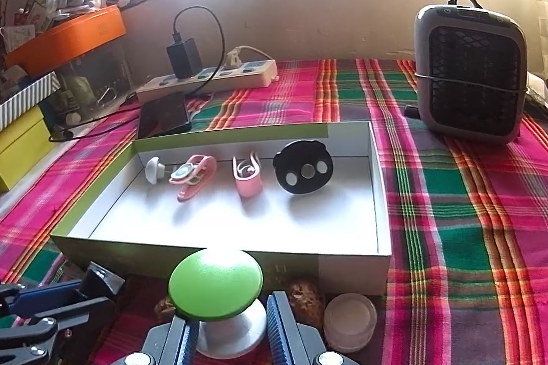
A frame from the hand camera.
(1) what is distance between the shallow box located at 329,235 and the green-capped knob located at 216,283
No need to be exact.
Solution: 0.12 metres
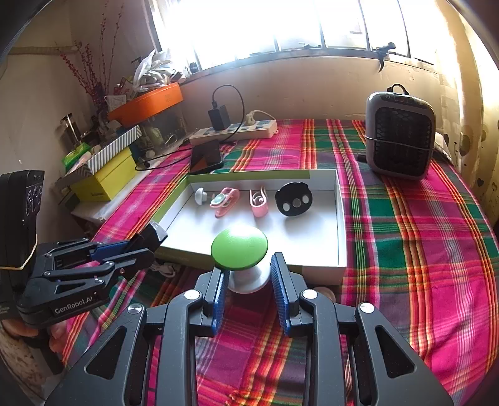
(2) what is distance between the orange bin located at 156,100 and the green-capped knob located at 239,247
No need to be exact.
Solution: 0.58 metres
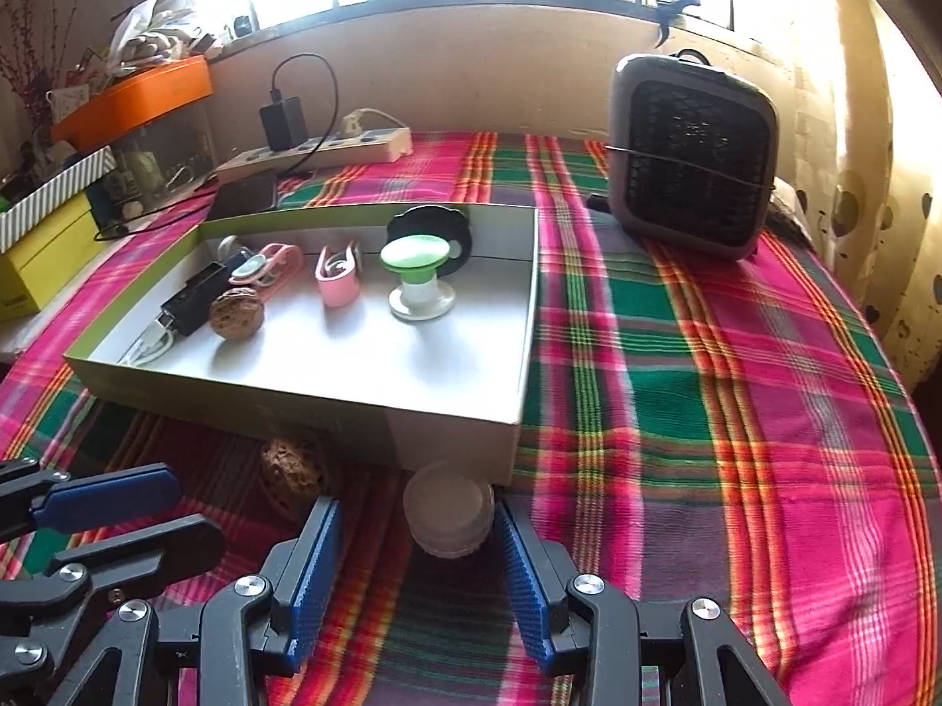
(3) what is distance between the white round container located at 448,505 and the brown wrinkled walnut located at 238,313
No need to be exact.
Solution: 0.15 metres
